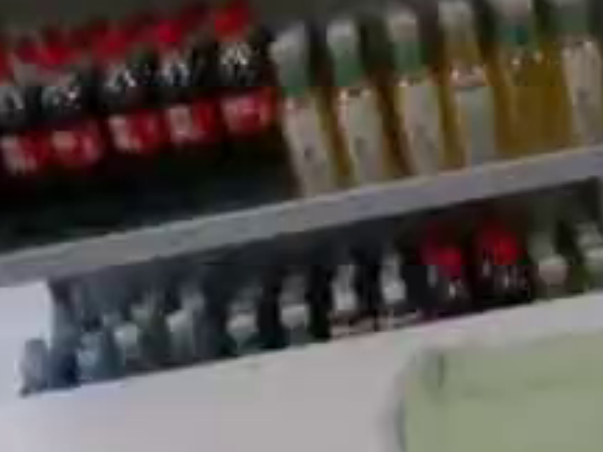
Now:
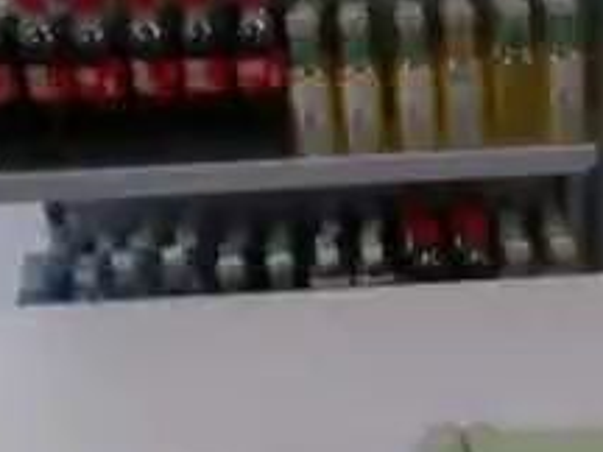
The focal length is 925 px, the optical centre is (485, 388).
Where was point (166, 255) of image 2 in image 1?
[171, 322]
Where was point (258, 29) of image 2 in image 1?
[240, 64]
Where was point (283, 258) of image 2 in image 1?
[298, 309]
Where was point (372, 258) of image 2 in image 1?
[394, 297]
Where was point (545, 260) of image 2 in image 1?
[583, 276]
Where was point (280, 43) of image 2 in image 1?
[266, 76]
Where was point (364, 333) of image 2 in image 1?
[366, 397]
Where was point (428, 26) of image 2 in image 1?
[425, 36]
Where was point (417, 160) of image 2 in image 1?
[430, 184]
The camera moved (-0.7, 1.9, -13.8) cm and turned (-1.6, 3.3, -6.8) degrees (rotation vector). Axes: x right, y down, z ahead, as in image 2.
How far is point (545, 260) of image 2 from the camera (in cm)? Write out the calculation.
In image 1: (583, 276)
Lens distortion: small
Without the rotation = (583, 276) rotated by (1.6, -3.3, 6.8) degrees = (544, 260)
Disparity in x = 544 − 545 = -1 px, too small to triangulate
Estimated depth ≈ 143.3 cm
